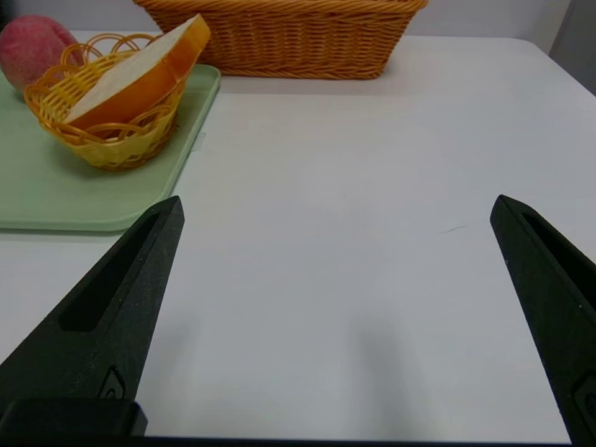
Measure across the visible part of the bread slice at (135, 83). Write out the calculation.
Real size ≈ 12.3 cm
Opposite edges: (72, 125), (208, 37)
Size in the image = √((208 − 72)² + (125 − 37)²) = 162 px
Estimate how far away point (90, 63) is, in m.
0.342
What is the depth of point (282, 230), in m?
0.262
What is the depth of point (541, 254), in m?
0.091
